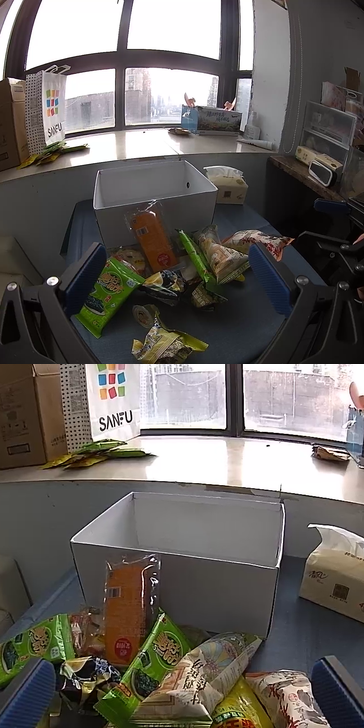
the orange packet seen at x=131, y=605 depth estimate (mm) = 370
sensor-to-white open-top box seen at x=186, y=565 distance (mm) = 382
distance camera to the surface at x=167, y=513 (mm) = 590
